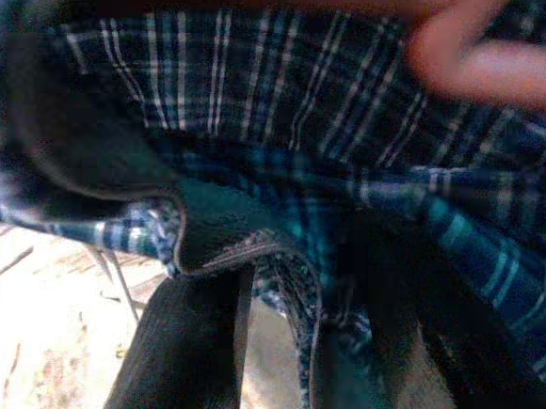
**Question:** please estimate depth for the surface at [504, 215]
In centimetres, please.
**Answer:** Maybe 8.7 cm.

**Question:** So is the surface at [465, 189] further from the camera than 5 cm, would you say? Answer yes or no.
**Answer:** yes

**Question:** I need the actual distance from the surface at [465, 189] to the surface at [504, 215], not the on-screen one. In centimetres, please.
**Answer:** 1.1 cm

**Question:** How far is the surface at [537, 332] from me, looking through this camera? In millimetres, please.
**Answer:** Somewhere near 85 mm.

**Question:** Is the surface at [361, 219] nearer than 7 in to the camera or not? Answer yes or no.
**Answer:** yes

